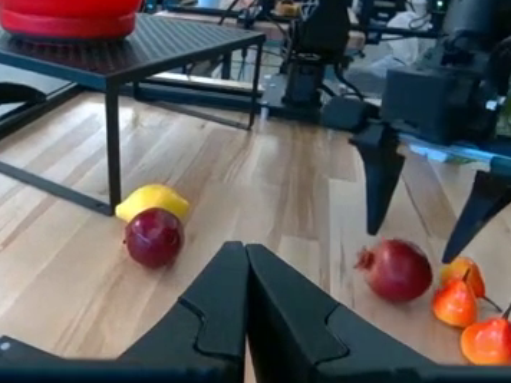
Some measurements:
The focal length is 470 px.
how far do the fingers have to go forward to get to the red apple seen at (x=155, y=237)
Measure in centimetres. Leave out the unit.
23.4
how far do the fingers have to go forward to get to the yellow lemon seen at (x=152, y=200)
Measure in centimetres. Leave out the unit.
28.9
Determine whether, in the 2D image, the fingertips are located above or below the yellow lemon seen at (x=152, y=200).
below
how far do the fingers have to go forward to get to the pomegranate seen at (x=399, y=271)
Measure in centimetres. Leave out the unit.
21.5
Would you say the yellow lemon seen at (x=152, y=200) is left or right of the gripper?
left
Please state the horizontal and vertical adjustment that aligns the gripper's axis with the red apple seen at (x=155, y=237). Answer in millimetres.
left: 46, then down: 103
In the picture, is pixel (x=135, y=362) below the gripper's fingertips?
yes
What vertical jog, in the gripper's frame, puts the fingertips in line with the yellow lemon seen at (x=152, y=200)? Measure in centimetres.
down: 9.3
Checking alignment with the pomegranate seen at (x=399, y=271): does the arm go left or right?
right
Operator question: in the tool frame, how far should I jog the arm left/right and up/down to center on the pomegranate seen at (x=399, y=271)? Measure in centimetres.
right: 14.1, then down: 12.3
